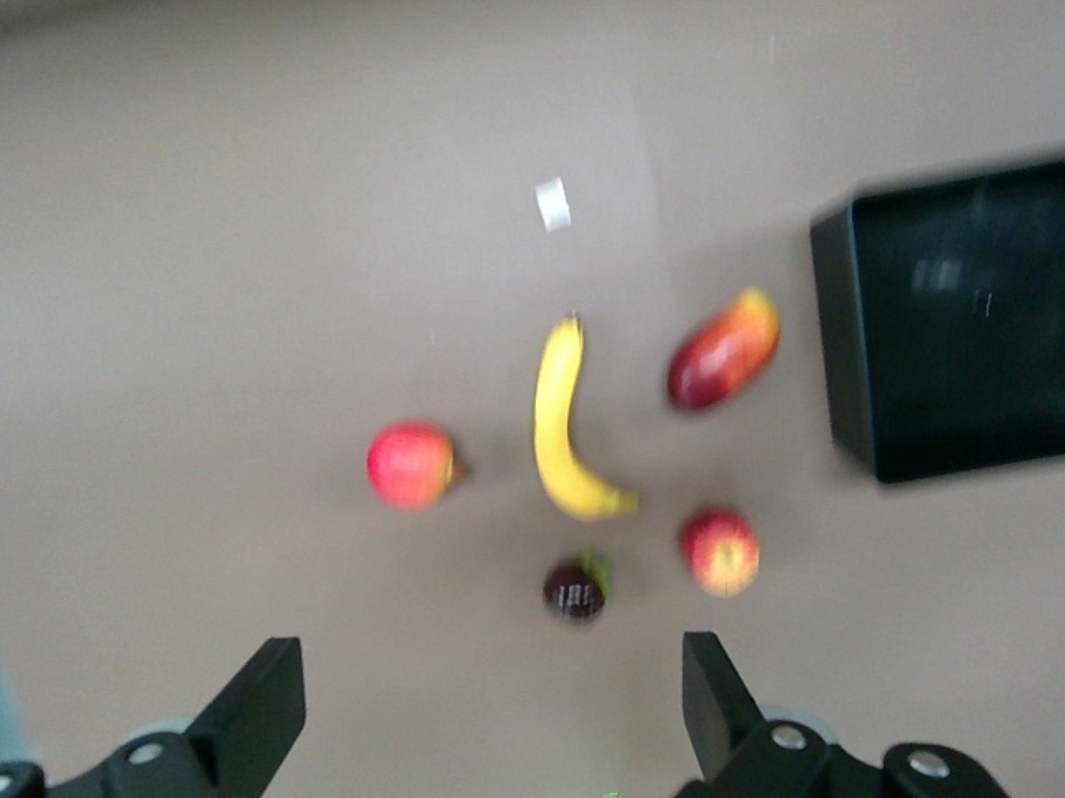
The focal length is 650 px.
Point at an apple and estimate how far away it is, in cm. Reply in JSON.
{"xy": [719, 541], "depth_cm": 56.3}
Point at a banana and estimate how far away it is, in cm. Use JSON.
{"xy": [583, 494], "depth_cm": 59.7}
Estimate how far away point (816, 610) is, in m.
0.642
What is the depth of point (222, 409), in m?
0.625
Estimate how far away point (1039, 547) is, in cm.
62.2
